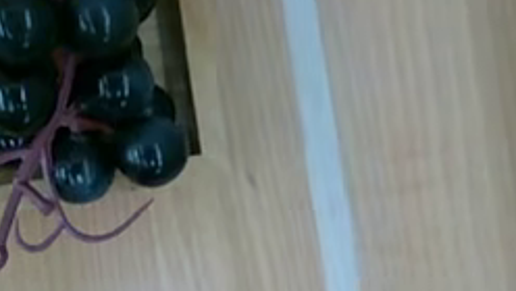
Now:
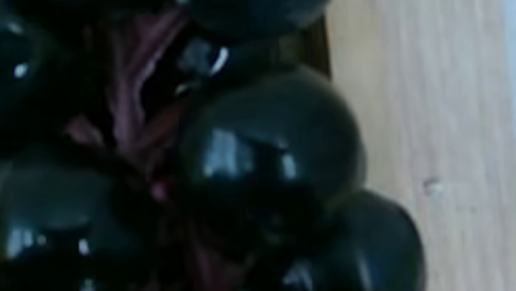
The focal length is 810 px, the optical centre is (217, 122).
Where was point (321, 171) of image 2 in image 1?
out of view
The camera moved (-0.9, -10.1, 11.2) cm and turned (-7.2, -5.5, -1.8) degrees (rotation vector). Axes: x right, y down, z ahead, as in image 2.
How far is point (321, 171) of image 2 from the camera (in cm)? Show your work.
Same point in image 1: out of view, so can't triangulate
Estimated depth ≈ 9.1 cm
